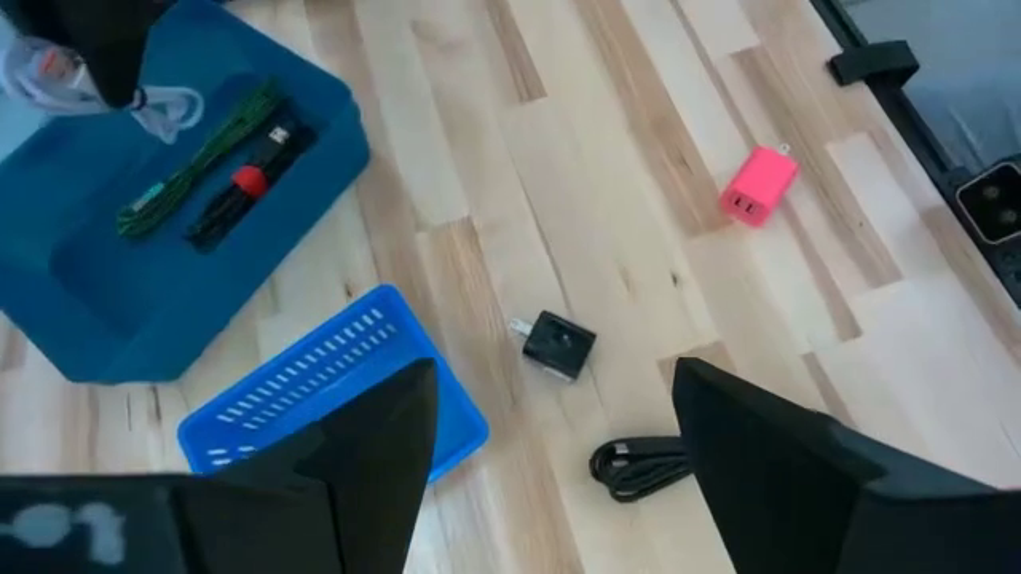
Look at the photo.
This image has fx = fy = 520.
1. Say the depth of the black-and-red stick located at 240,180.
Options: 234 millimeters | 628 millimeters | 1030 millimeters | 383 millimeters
383 millimeters
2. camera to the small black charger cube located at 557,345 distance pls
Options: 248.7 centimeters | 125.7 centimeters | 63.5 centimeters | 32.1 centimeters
32.1 centimeters
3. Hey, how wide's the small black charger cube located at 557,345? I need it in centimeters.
3.1 centimeters
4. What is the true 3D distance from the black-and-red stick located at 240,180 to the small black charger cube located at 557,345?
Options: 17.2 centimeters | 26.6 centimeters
26.6 centimeters
